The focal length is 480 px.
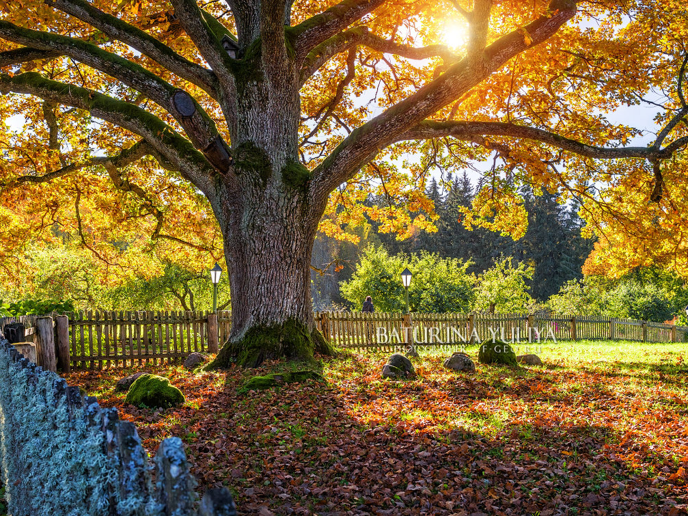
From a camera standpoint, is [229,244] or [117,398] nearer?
[117,398]

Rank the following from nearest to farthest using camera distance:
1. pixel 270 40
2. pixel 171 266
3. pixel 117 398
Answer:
pixel 117 398, pixel 270 40, pixel 171 266

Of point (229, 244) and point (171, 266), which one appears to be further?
point (171, 266)

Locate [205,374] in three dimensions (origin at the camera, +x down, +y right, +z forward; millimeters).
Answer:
(2002, -2391, 8193)

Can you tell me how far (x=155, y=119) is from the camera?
8.86m

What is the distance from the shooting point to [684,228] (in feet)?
41.9

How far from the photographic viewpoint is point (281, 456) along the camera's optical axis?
14.9 ft

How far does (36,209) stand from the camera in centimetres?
1477

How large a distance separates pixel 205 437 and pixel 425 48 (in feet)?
31.2

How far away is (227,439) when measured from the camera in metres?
5.00

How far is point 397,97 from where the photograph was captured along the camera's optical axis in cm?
1466

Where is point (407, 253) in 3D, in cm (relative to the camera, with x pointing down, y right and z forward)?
(-60, 806, 6109)

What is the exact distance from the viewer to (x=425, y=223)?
16516mm

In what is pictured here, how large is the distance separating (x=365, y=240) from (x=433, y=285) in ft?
107

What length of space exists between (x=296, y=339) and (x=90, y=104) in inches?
228

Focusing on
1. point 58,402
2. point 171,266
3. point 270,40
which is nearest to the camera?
point 58,402

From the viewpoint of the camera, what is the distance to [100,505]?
5.82 feet

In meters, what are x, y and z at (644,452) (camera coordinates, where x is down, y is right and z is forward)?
(1.96, 3.03, 4.88)

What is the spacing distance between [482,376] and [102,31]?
8884 mm

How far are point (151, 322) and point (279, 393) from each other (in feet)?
22.0

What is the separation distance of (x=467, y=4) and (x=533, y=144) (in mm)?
4159

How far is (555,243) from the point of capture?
56.5 m

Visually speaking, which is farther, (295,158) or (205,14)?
(205,14)
